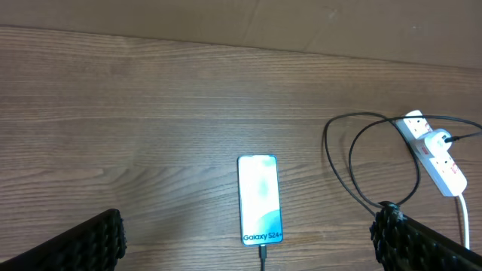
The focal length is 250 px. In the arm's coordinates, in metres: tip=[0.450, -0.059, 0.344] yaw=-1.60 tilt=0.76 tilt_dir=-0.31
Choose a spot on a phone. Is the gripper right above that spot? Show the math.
Phone: pixel (261, 226)
Going straight down, the gripper lands at: (188, 207)
Gap right in the picture: about 0.130 m
Gap up in the picture: about -0.031 m
Picture right, in the arm's axes = (cos(yaw), sin(yaw)) = (cos(-1.60), sin(-1.60)) = (-0.029, -1.000)
Picture up, in the arm's axes = (-sin(yaw), cos(yaw)) = (1.000, -0.029)
Move = gap right * picture right + gap up * picture up = 0.130 * (-0.029, -1.000) + (-0.031) * (1.000, -0.029) = (-0.035, -0.129) m
New position = tip + move = (0.450, -0.059) + (-0.035, -0.129) = (0.415, -0.188) m
Length of the move = sqrt((-0.035)^2 + (-0.129)^2) = 0.134 m
Lined up (within 0.02 m)? 0.134 >= 0.02, so no
